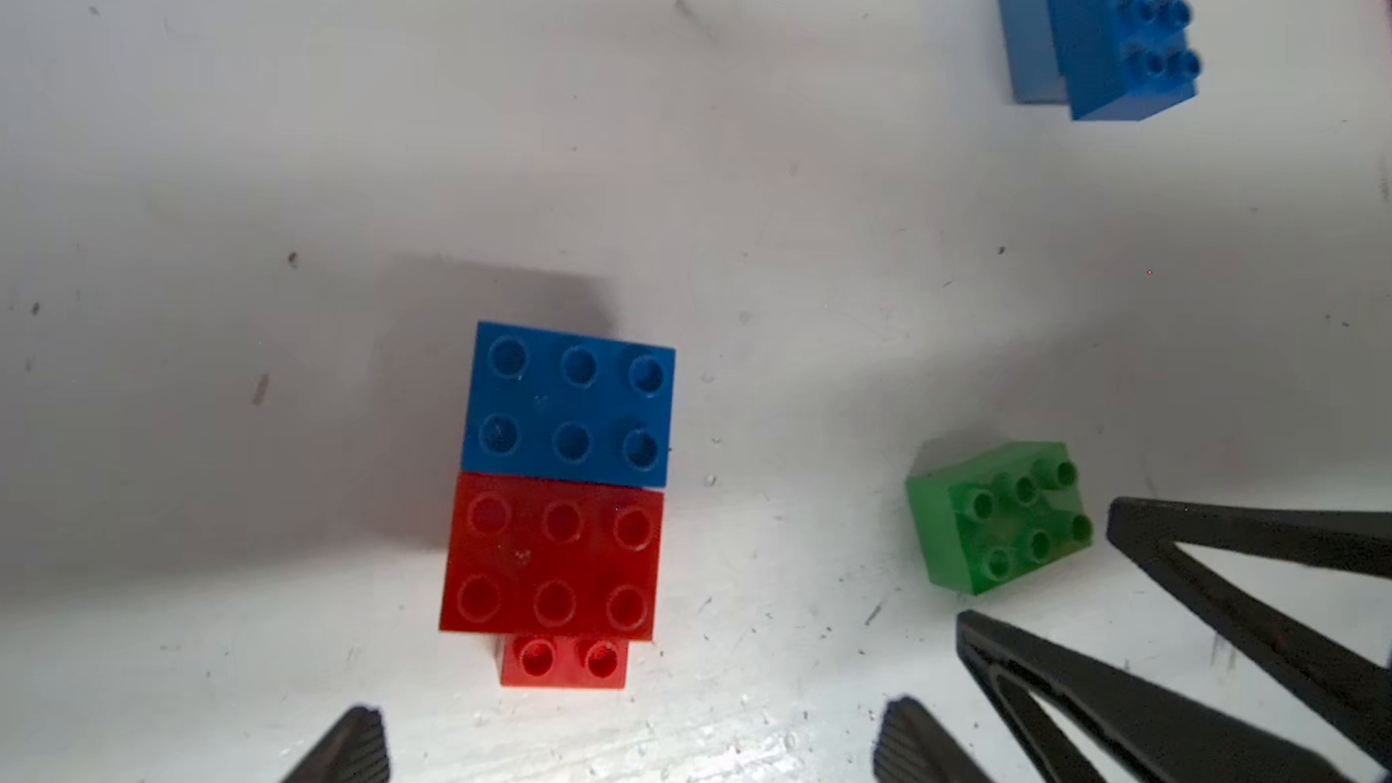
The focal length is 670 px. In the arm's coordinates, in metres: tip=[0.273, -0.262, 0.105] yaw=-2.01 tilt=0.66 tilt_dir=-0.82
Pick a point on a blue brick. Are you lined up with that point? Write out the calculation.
Blue brick: pixel (571, 401)
Where the gripper would land if lowered vertically: (555, 632)
Error right in the picture ≈ 0.003 m
Error up in the picture ≈ 0.048 m
Picture right, in the arm's axes = (cos(yaw), sin(yaw)) = (cos(-2.01), sin(-2.01)) = (-0.425, -0.905)
Picture up, in the arm's axes = (-sin(yaw), cos(yaw)) = (0.905, -0.425)
Move = error right × picture right + error up × picture up = 0.003 × (-0.425, -0.905) + 0.048 × (0.905, -0.425) = (0.042, -0.023) m
Target = tip + move = (0.273, -0.262) + (0.042, -0.023) = (0.315, -0.285) m
Distance to move = √(0.042² + (-0.023)²) = 0.048 m
Lined up (within 0.02 m)? 0.048 ≥ 0.02, so no
